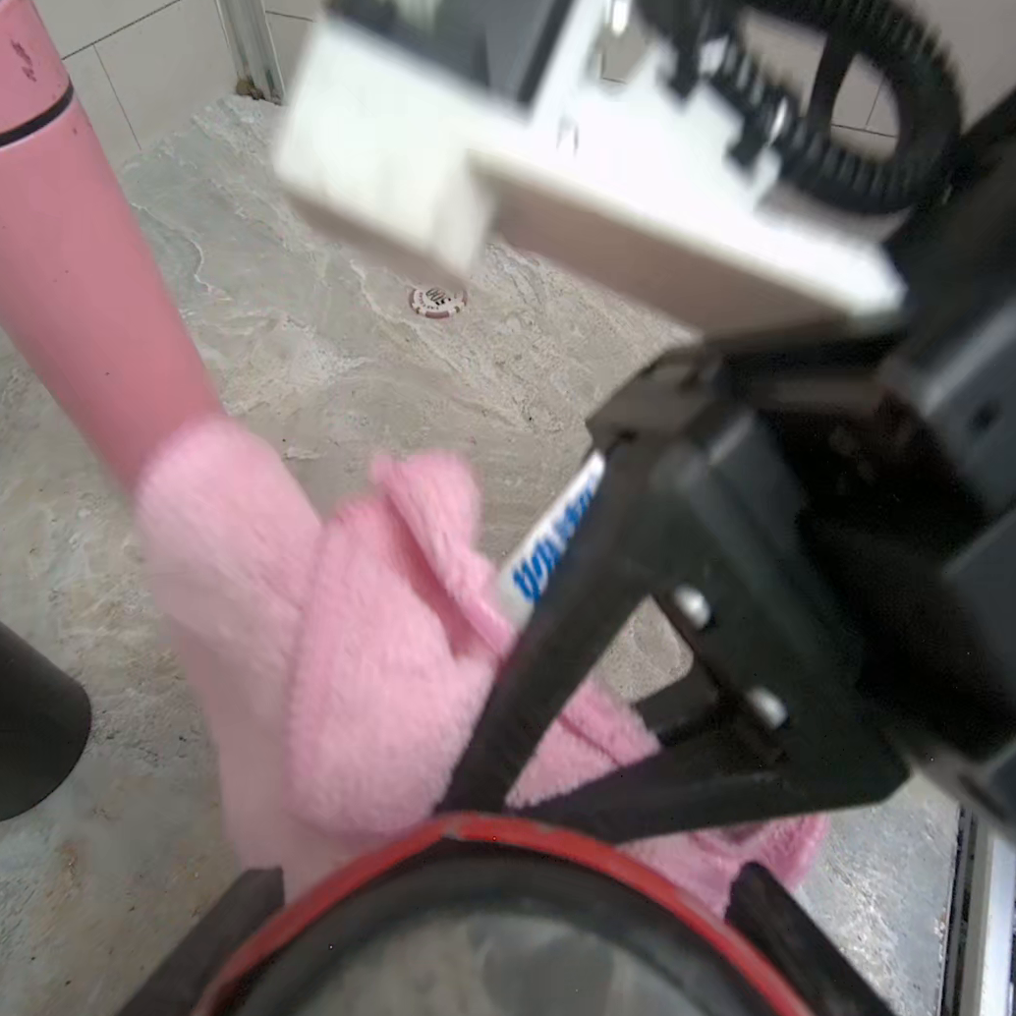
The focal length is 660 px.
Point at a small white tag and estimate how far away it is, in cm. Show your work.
Pixel: (523, 578)
Opposite edges: (504, 613), (587, 458)
Size in the image = sqrt((587 - 504)**2 + (613 - 458)**2) = 176 px
True size ~ 3.0 cm
Depth = focal length * true size / size in the image = 660 * 3.0 / 176 = 11.2 cm
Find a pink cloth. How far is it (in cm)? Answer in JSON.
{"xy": [339, 627], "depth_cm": 11.7}
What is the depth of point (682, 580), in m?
0.098
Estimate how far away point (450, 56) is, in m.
0.086
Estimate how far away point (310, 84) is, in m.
0.087
